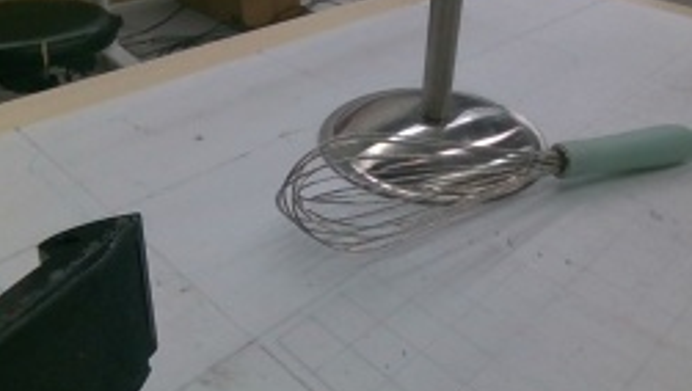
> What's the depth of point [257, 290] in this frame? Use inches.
11.2 in.
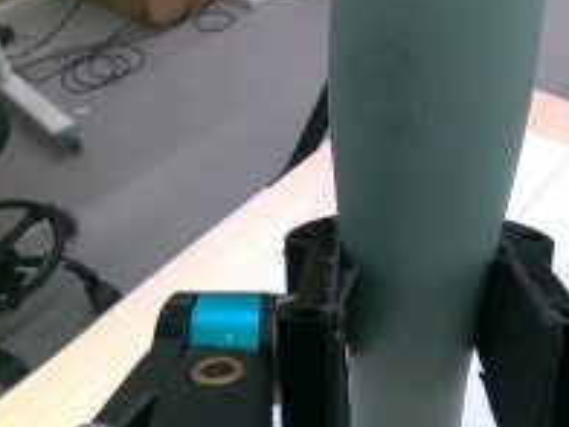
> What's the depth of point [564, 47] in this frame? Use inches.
74.3 in.
